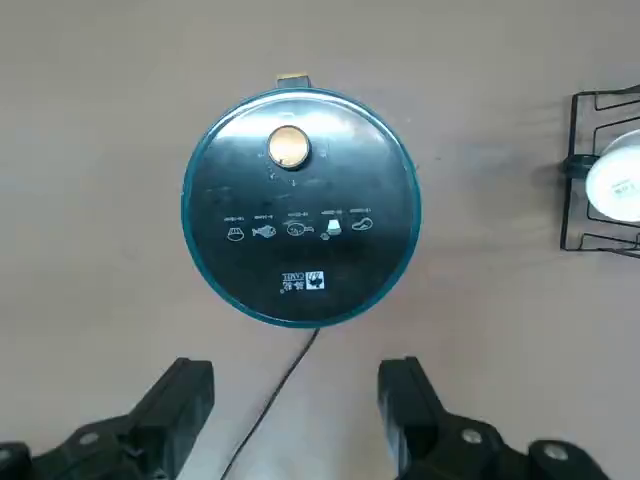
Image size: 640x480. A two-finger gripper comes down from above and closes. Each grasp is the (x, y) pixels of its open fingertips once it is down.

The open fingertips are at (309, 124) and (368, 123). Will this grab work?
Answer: No

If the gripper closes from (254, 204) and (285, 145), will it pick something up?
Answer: No

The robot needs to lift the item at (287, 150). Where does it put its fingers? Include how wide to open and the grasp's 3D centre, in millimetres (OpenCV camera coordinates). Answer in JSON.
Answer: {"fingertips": [[273, 176], [307, 118]], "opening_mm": 56, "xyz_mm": [-27, -80, 322]}

